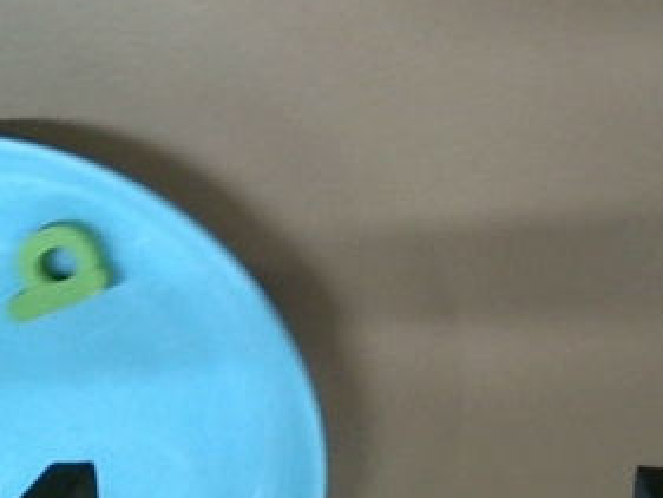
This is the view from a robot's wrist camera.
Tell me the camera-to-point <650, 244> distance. ~10.5 inches
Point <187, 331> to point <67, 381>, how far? ~1.7 inches
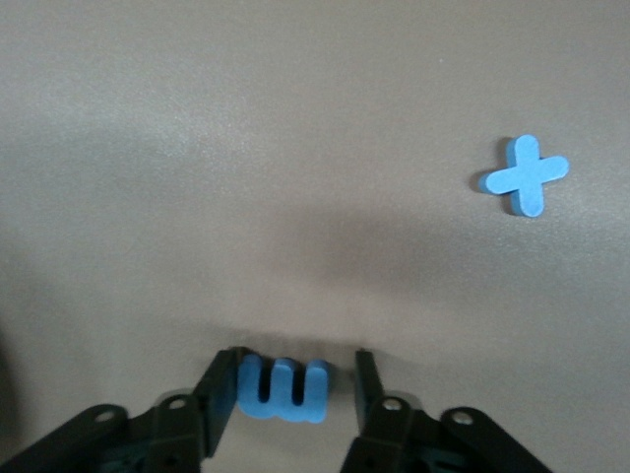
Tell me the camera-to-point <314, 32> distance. ~5.5 inches
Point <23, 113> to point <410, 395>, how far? ~7.5 inches
